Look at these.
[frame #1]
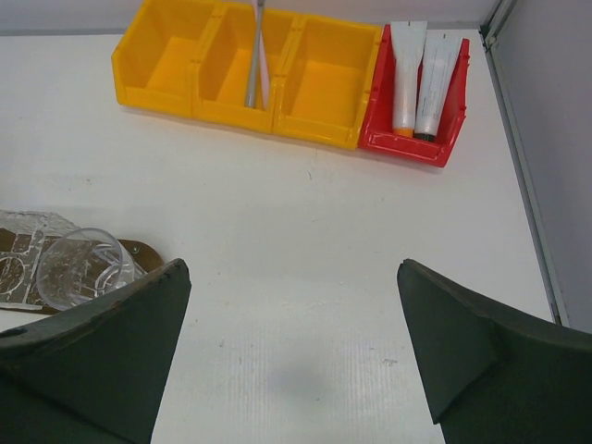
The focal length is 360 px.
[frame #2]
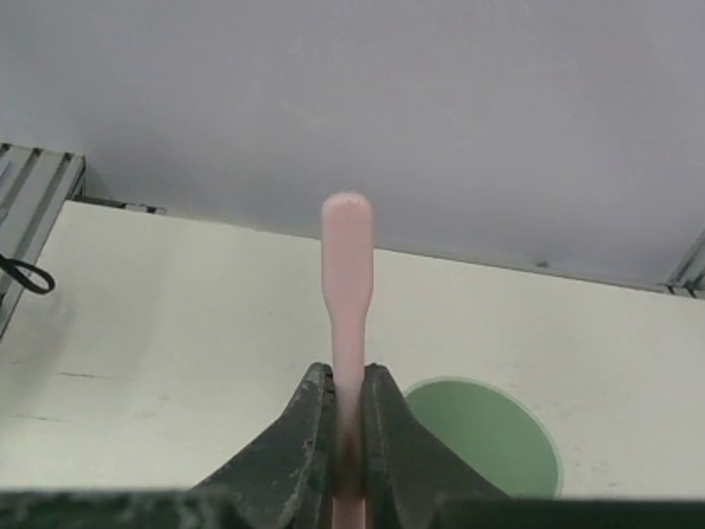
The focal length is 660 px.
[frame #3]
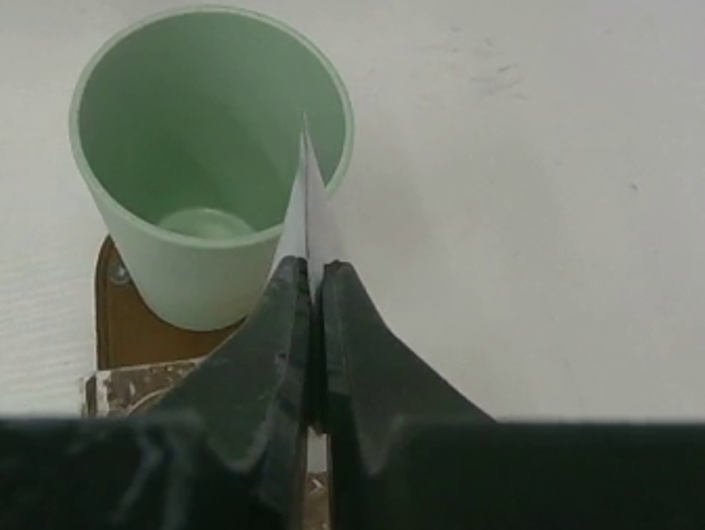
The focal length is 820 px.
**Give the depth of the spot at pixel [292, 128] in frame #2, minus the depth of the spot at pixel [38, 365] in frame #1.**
61.2 cm

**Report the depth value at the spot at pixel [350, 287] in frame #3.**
Roughly 12.8 cm

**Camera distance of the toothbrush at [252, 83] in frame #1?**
Roughly 53.0 cm

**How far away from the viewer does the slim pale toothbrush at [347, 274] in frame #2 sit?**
Roughly 12.4 cm

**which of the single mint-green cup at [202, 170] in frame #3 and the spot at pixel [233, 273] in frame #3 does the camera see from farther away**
The single mint-green cup at [202, 170] in frame #3

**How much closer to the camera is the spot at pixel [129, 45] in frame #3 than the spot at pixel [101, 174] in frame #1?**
26.2 cm

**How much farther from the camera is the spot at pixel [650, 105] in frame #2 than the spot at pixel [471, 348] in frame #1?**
59.1 cm

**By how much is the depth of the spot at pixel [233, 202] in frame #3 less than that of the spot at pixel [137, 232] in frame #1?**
11.6 cm

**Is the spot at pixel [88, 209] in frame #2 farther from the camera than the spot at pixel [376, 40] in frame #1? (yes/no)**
Yes

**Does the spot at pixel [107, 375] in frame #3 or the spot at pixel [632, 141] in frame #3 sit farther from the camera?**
The spot at pixel [632, 141] in frame #3

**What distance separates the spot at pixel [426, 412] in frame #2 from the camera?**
Roughly 33.0 cm

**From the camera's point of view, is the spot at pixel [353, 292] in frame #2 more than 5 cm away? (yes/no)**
Yes

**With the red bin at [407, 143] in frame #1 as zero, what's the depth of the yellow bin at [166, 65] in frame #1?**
Roughly 10.8 cm

